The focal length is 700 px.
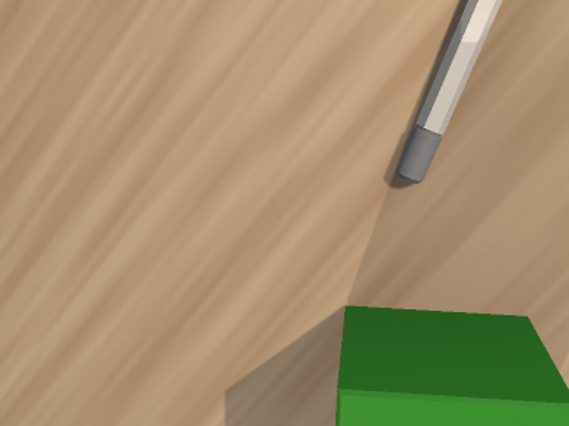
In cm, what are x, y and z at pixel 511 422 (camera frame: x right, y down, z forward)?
(4.7, 4.4, 14.0)

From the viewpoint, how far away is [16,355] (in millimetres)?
207

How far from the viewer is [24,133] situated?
0.190 meters

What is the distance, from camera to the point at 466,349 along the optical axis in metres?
0.163

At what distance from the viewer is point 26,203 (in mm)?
195

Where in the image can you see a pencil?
(469, 37)

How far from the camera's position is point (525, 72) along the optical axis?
0.560 ft

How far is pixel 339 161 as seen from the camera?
0.182m

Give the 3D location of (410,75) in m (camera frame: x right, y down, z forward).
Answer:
(0.032, -0.034, 0.174)

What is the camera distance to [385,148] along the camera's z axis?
0.179 metres

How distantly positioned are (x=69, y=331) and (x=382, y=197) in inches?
3.86

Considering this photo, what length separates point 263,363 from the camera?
0.650ft
